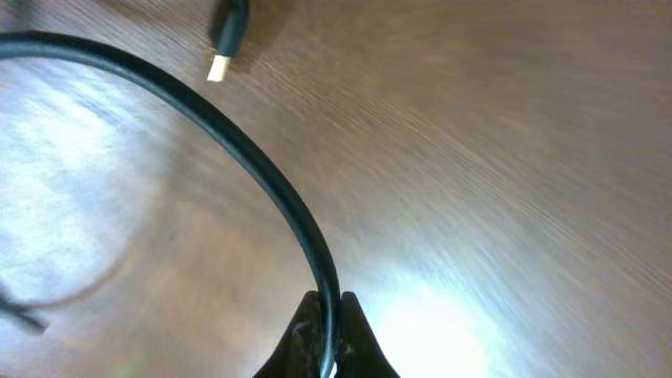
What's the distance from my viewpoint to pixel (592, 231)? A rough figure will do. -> 13 cm
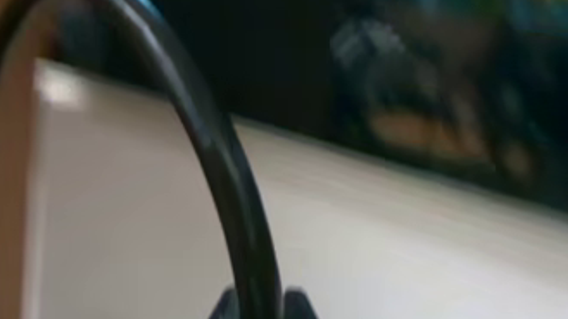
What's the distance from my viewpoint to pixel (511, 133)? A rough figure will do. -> 50 cm
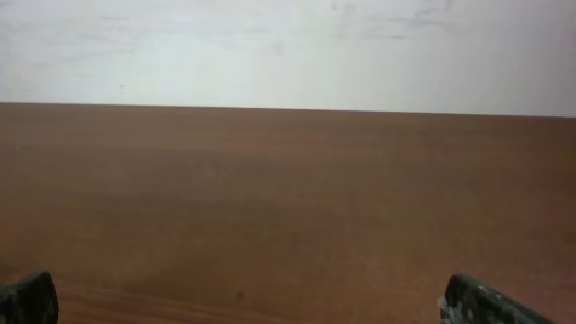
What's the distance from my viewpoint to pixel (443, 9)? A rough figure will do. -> 54 cm
